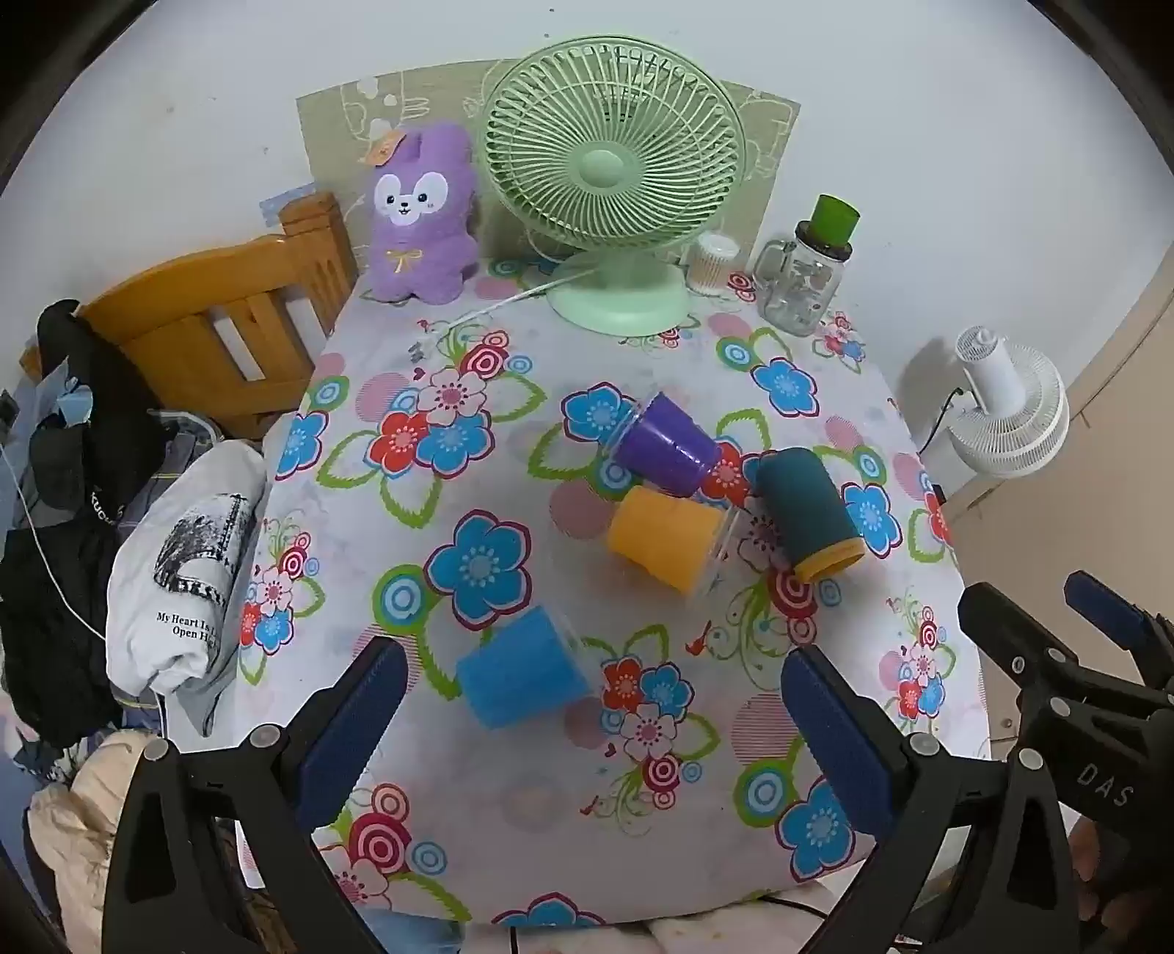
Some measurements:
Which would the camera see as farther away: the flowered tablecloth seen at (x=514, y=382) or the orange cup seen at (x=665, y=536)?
flowered tablecloth
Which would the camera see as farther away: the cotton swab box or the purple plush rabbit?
cotton swab box
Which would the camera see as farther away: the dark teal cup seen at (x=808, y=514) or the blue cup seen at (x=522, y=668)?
dark teal cup
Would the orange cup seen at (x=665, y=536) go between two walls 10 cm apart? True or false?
True
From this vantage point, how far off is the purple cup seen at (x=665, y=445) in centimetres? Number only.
34.4
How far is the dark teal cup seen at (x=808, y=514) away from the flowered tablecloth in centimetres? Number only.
29.9
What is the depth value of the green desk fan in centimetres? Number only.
28.0
